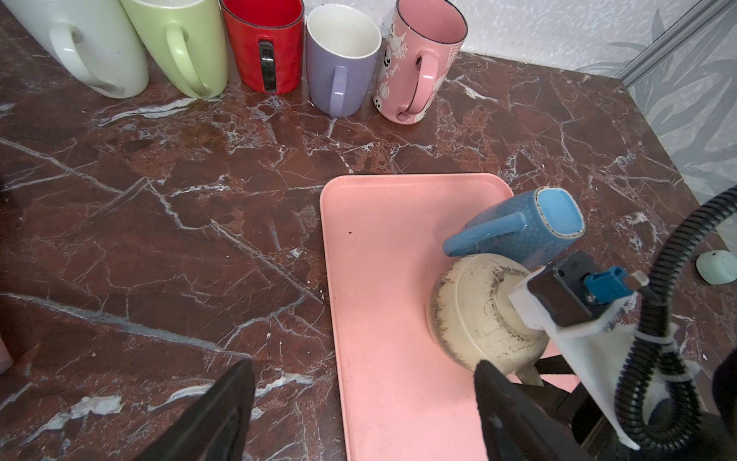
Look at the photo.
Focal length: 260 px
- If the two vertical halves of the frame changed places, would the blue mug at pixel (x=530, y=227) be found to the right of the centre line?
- no
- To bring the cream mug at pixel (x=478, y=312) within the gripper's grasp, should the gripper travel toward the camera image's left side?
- no
